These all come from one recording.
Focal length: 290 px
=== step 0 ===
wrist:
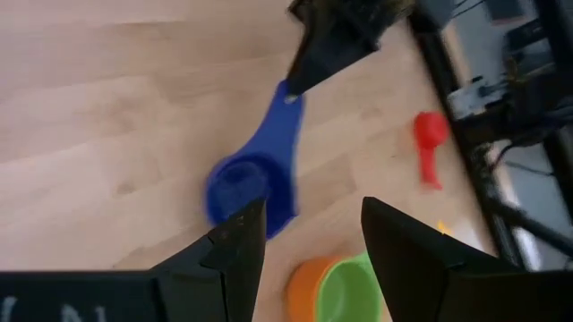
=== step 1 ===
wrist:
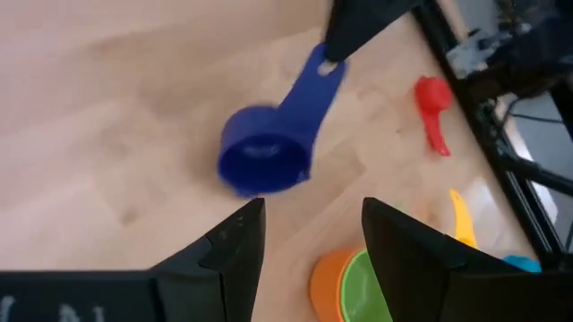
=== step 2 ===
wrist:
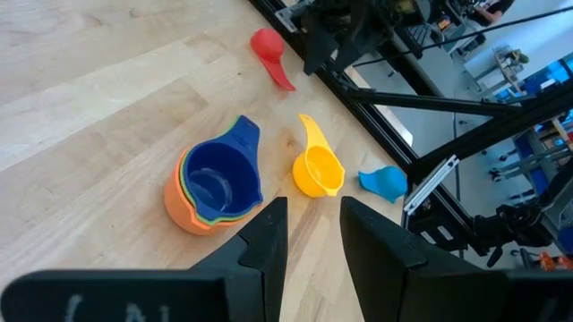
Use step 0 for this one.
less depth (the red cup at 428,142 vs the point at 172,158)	the point at 172,158
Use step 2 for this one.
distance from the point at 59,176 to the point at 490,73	6.06 meters
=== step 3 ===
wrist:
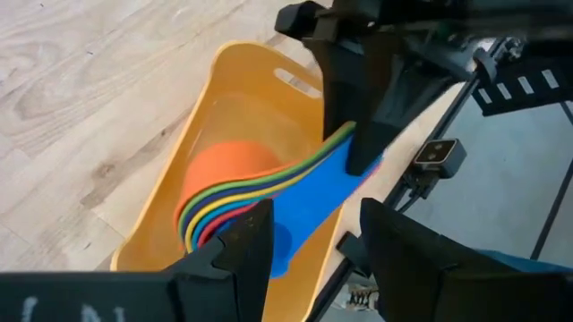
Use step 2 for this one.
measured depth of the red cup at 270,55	0.50 meters
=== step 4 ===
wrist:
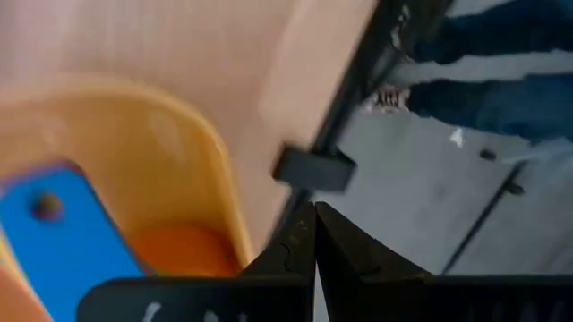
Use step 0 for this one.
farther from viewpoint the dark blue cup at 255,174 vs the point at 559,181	the point at 559,181
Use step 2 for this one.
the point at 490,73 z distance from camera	4.86 meters
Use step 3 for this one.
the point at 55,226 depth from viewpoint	0.23 meters
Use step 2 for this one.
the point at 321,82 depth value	0.59 meters
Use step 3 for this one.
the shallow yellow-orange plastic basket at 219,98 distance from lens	0.28 meters
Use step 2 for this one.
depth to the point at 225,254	0.06 meters
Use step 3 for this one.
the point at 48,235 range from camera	0.22 meters
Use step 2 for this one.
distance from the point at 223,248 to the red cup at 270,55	0.48 meters
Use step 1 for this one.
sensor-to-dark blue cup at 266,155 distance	0.26 meters
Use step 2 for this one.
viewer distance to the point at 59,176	0.24 meters
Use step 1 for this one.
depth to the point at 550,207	0.59 meters
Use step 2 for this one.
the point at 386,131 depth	0.64 meters
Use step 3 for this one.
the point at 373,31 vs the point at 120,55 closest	the point at 373,31
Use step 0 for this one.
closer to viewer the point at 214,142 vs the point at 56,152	the point at 56,152
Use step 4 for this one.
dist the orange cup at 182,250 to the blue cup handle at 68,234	0.08 meters
